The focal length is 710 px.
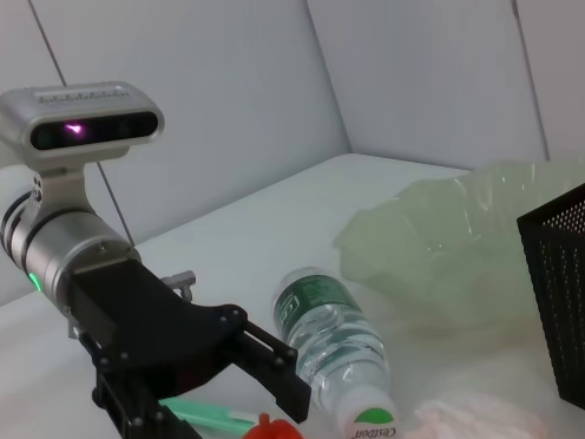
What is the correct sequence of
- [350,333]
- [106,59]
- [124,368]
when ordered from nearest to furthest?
1. [124,368]
2. [350,333]
3. [106,59]

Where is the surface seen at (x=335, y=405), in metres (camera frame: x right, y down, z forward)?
(0.023, 0.100, 0.390)

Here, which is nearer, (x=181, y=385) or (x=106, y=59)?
(x=181, y=385)

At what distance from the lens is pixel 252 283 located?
0.689m

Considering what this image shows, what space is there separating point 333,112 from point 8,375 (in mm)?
577

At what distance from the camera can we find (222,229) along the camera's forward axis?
2.885 ft

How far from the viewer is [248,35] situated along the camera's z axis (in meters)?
0.960

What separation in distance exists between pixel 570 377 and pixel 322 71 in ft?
2.321

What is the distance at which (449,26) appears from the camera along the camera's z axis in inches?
28.72

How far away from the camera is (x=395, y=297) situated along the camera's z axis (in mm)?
493

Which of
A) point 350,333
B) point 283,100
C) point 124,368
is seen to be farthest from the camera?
point 283,100

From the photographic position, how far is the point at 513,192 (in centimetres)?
60.0

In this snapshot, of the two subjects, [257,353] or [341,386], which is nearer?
[257,353]

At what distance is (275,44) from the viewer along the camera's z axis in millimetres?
979

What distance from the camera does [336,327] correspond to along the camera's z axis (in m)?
0.436

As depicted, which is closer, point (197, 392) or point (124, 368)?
point (124, 368)

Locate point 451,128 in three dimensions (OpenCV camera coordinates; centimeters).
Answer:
(17.7, -10.2, 80.3)

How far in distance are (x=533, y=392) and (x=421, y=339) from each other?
3.99 inches

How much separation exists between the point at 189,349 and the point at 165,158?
2.103ft

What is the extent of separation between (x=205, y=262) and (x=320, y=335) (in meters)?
0.371

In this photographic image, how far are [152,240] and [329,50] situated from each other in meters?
0.354

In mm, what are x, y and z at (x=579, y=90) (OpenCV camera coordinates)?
(244, -110, 615)

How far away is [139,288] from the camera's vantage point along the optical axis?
36.2 centimetres
